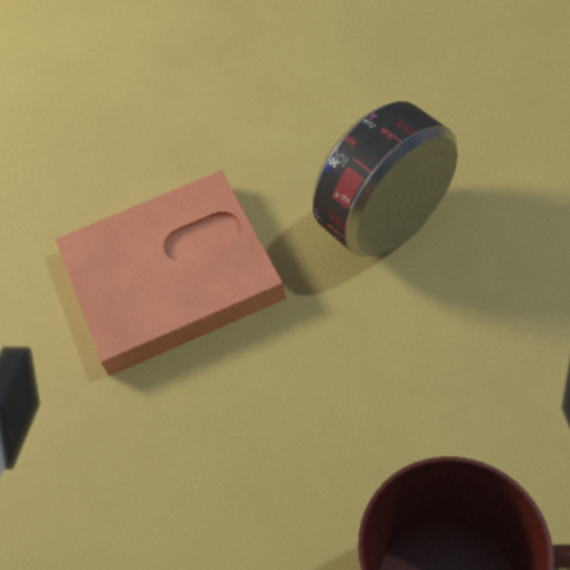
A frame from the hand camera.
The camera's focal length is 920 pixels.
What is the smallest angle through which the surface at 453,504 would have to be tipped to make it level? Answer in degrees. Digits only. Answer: 85
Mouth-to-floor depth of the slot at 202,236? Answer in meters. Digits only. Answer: 0.004
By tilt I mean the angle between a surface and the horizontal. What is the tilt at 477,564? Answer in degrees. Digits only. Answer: 0
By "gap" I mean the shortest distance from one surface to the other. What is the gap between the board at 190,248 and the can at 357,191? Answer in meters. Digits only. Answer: 0.034
